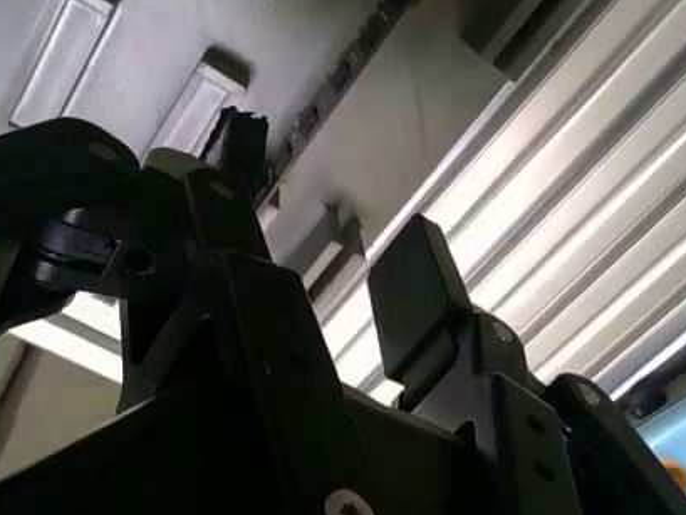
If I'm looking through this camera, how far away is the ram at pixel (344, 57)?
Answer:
0.214 meters
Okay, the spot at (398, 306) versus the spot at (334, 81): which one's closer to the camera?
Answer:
the spot at (398, 306)
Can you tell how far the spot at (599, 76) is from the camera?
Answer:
0.233 meters
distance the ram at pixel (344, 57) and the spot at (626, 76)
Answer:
0.100 meters
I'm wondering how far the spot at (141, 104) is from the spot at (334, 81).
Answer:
0.065 meters
